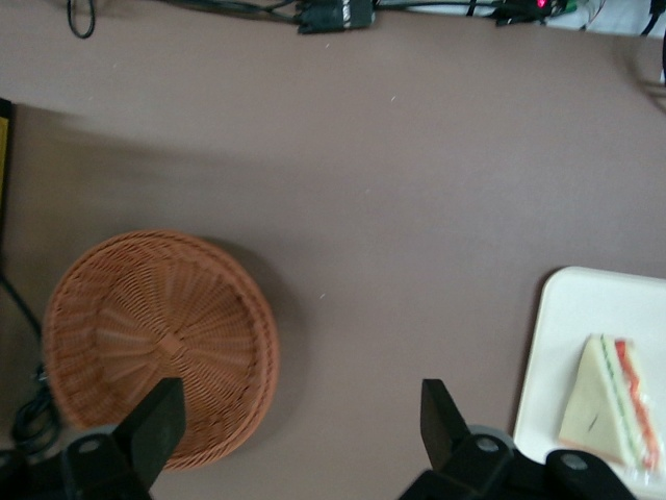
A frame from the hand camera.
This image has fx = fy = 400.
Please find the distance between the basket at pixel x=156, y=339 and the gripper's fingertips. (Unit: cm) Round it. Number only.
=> 42
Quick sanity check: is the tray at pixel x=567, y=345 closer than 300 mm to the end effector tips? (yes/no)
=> no
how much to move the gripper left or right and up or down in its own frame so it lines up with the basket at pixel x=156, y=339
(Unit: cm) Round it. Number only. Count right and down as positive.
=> -22, +11
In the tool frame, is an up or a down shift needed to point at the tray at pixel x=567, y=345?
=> down
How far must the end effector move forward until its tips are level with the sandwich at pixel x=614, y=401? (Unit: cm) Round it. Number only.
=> 25
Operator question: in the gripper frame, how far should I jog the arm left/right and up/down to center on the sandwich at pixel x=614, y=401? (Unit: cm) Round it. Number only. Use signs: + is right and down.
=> +32, +15
